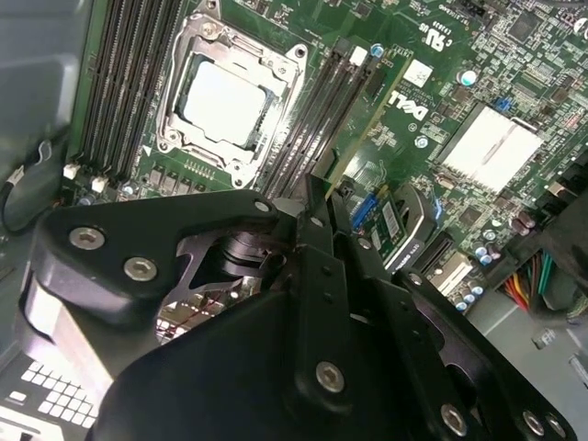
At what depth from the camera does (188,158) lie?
9.84 inches

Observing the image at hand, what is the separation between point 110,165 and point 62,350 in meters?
0.210

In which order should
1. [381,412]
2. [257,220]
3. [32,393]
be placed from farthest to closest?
[32,393] > [257,220] > [381,412]

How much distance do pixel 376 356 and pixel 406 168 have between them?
180 mm

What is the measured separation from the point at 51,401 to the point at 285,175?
0.192 metres

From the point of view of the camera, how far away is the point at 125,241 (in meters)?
0.075

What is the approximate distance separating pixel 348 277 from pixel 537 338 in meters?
0.187

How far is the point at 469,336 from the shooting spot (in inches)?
3.98

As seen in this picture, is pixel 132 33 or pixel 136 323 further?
pixel 132 33

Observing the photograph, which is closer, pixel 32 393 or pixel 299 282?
pixel 299 282

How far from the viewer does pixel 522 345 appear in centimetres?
23.6

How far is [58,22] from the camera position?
0.192 m

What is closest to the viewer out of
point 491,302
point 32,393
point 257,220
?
point 257,220

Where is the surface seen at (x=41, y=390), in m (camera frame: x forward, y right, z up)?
(0.204, -0.143, -0.098)

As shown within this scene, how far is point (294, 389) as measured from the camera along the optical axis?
6.0cm

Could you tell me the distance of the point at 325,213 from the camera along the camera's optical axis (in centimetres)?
13.6

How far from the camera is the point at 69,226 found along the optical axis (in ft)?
0.234

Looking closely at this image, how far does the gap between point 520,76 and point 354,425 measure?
0.223 m

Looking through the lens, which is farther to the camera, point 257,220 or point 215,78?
point 215,78

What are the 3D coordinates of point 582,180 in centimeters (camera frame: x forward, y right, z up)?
(22.5, 18.1, 2.4)

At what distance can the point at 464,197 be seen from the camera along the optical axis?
248 millimetres

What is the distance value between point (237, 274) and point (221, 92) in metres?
0.148

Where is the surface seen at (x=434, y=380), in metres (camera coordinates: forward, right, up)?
(0.073, 0.028, -0.033)
